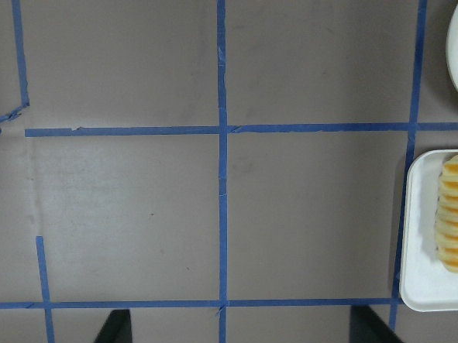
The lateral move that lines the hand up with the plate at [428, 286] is two hundred eighty-six millimetres right.
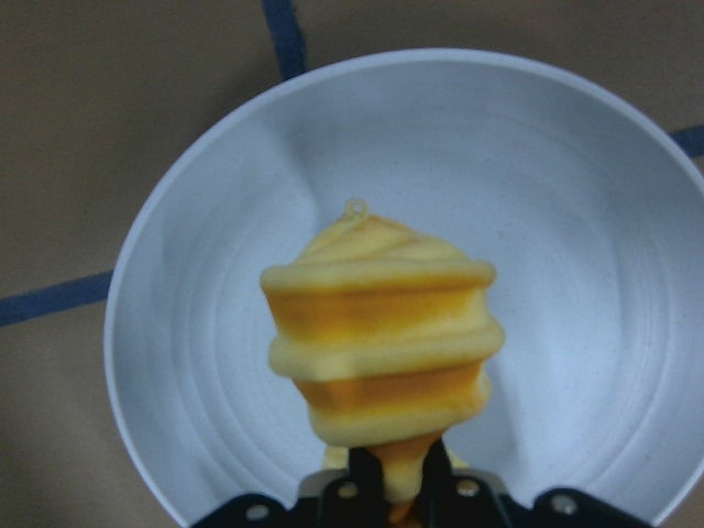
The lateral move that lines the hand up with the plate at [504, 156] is thirty-five millimetres right.
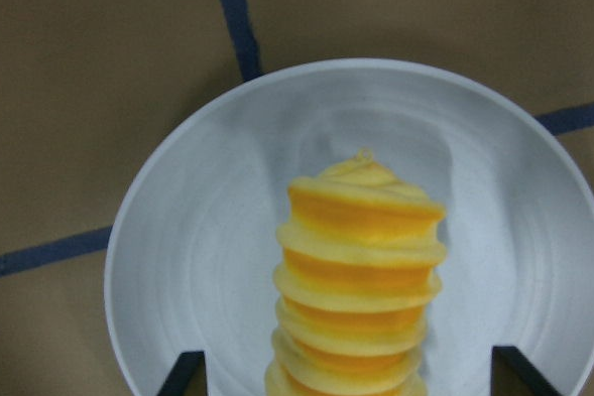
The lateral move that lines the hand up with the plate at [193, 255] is sixty-four millimetres left.
